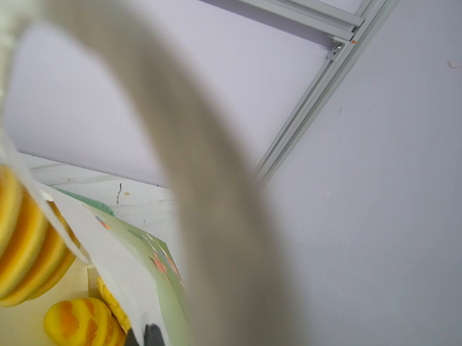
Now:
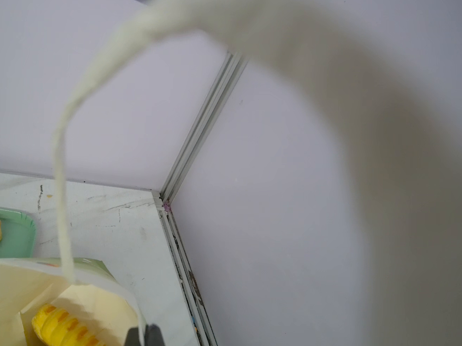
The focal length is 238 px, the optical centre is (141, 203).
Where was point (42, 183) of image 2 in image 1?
[121, 181]
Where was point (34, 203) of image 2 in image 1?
[114, 198]
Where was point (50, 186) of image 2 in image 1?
[128, 185]
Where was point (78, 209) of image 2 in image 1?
[151, 209]
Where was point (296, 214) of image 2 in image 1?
[413, 235]
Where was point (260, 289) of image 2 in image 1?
[353, 320]
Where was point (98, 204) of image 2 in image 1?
[170, 206]
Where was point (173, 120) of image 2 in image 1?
[255, 129]
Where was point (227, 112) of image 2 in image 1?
[320, 121]
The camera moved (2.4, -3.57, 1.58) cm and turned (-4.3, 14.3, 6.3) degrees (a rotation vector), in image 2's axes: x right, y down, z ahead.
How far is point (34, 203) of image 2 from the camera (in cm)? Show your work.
Match in image 1: (114, 198)
Lens distortion: small
With the camera's turn undone = (114, 198) rotated by (4.3, -14.3, -6.3) degrees = (49, 186)
Parallax in y = 186 - 203 = -17 px
Pixels from centre = 186 - 203 = -17 px
Depth = (focal length * move down - pixels from centre * move ahead) / parallax = (238 * (-3.57) - (-17) * 1.58) / (-17) = (-849.66 - (-26.86)) / (-17) = -822.8 / (-17) = 48.4 cm
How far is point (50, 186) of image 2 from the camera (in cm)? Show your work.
Match in image 1: (128, 185)
Lens distortion: small
With the camera's turn undone = (128, 185) rotated by (4.3, -14.3, -6.3) degrees = (63, 171)
Parallax in y = 171 - 186 = -15 px
Pixels from centre = 171 - 203 = -32 px
Depth = (focal length * move down - pixels from centre * move ahead) / parallax = (238 * (-3.57) - (-32) * 1.58) / (-15) = (-849.66 - (-50.56)) / (-15) = -799.1 / (-15) = 53.3 cm
